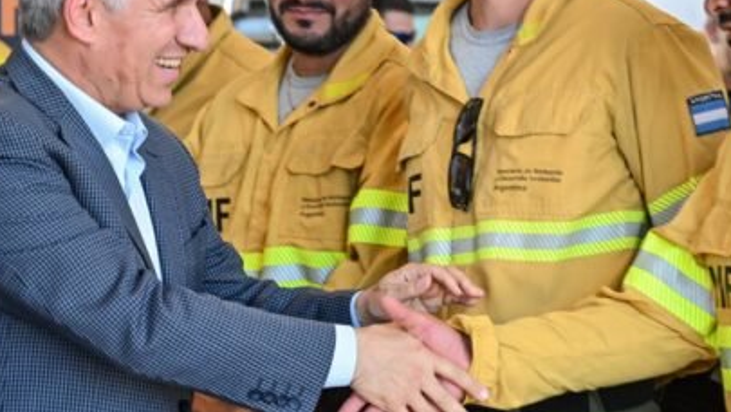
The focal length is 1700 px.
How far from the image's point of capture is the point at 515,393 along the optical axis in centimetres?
279

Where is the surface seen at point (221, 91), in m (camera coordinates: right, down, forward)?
(-0.34, -0.27, 3.97)

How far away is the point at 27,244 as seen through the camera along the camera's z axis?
244 centimetres

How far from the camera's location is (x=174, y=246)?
277cm

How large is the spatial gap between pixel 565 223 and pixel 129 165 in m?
0.76

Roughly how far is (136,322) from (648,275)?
0.88m

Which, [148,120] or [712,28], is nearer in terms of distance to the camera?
[148,120]

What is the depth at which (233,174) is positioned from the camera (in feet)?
12.5

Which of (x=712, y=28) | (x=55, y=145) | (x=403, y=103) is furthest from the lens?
(x=712, y=28)

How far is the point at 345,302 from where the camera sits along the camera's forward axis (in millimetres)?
3087

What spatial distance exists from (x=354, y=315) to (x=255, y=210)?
728mm

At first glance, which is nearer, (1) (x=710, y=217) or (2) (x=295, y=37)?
(1) (x=710, y=217)

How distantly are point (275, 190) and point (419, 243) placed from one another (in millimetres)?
660

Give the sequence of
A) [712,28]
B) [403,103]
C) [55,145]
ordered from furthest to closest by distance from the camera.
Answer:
[712,28], [403,103], [55,145]

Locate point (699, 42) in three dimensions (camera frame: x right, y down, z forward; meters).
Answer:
(0.60, -0.29, 3.02)

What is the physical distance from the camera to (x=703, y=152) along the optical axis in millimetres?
2903

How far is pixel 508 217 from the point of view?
297 centimetres

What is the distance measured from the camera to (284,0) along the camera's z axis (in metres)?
3.72

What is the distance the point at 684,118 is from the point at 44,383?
1.18 metres

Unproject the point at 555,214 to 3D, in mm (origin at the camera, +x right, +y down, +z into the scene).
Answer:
(329, 14, 2942)

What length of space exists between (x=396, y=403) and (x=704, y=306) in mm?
534

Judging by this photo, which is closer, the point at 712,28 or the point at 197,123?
the point at 197,123

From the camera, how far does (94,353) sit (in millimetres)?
2522
